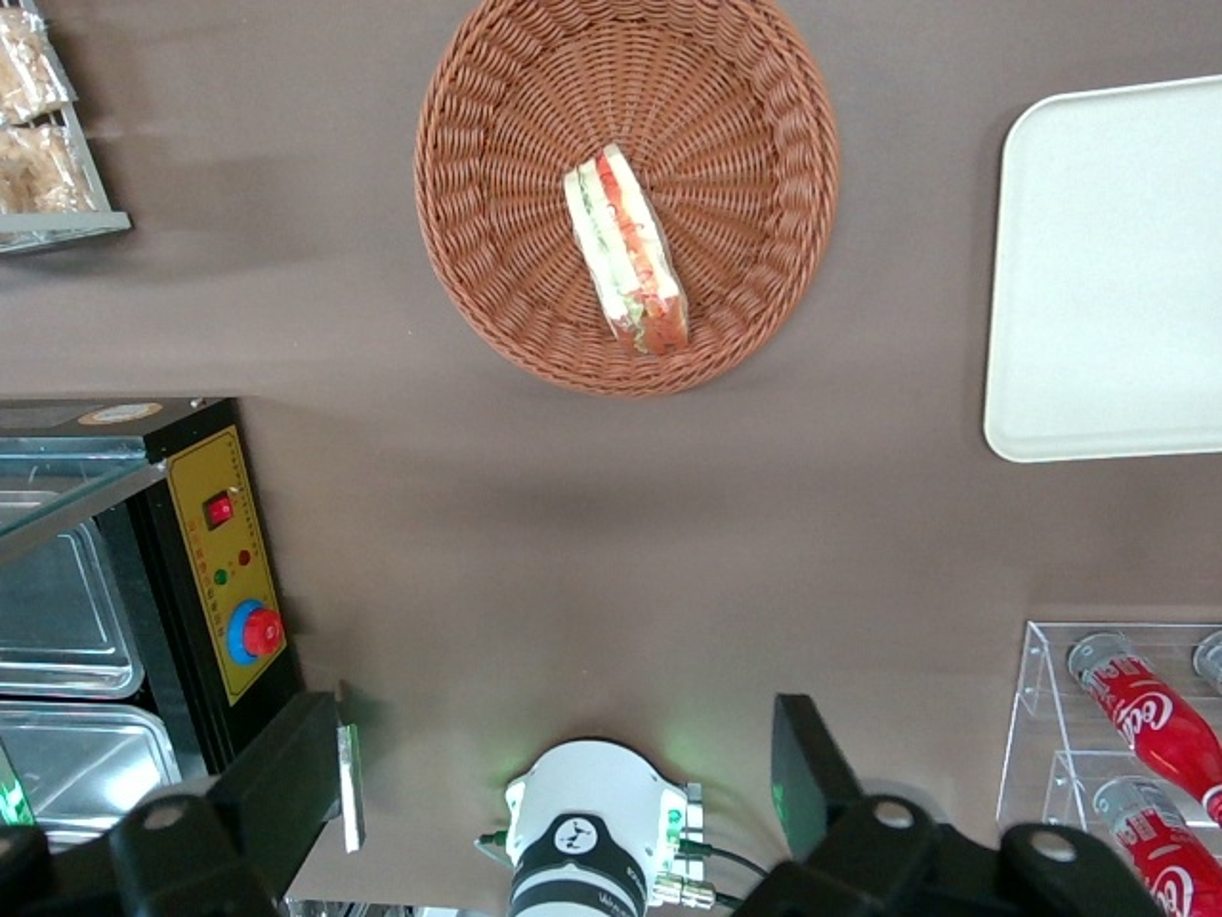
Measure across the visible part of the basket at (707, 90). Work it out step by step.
Real span ~ 29.1 cm
Edge pixels: (417, 197), (835, 197)
Span in pixels = 835 - 417 = 418 px
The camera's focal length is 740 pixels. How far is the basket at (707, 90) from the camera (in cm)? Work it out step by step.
Depth = focal length * real span / span in pixels = 740 * 29.1 / 418 = 51.5 cm
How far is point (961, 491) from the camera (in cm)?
61.0
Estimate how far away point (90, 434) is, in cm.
55.7
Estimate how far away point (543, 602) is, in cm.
69.4
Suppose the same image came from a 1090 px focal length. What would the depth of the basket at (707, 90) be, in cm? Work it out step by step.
Depth = focal length * real span / span in pixels = 1090 * 29.1 / 418 = 75.9 cm
